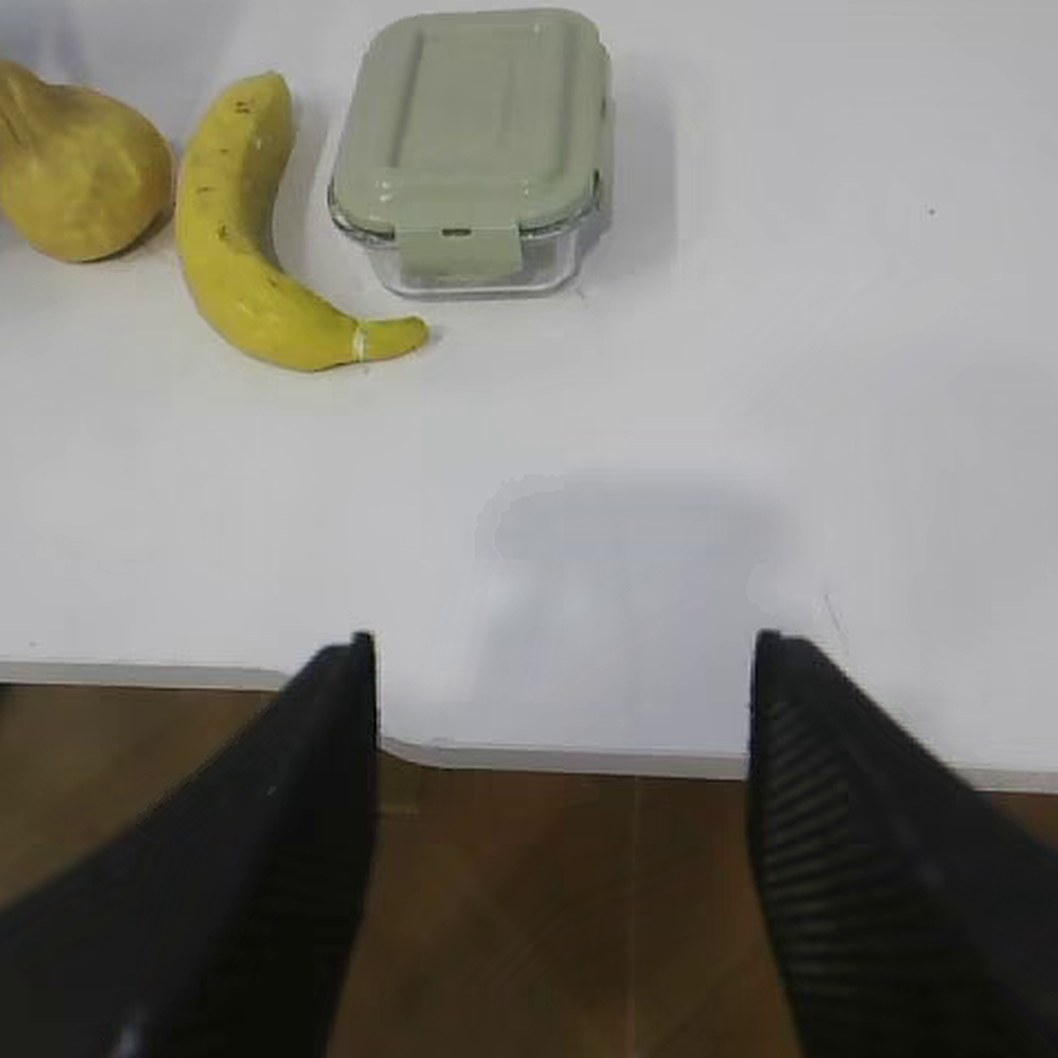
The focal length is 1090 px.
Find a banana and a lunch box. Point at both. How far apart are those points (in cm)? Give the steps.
Banana: at (255, 257), depth: about 43.0 cm
Lunch box: at (477, 152), depth: about 41.8 cm
Gap in the image plane: about 9.6 cm
Depth gap = 43.0 - 41.8 = 1.2 cm
Total distance = sqrt(gap in the image plane^2 + depth gap^2) = sqrt(9.6^2 + 1.2^2) = 9.7 cm
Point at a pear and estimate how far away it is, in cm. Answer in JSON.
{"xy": [63, 165], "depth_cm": 44.5}
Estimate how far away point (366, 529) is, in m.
0.39
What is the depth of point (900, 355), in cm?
42.4
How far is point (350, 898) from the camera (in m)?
0.11
